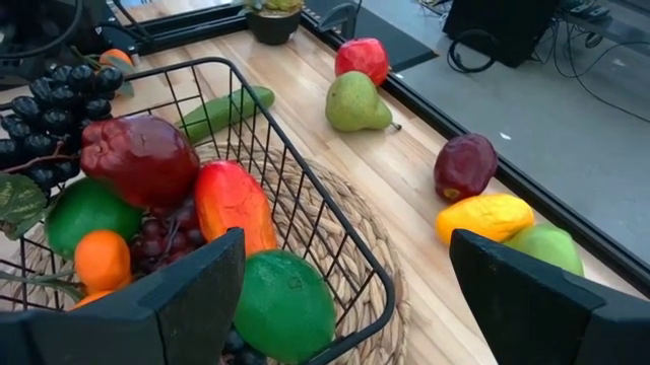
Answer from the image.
To move toward the green round fruit near (285, 315), should the gripper go up or down in the image? down
Ignoring horizontal offset, is the green round fruit near (285, 315) down or up from the red mango near (231, 202) in the frame? down
State whether the gripper appears to the left or right of the red mango near (231, 202) in the photo. right
Can you tell if the green round fruit near (285, 315) is to the right of your hand? No
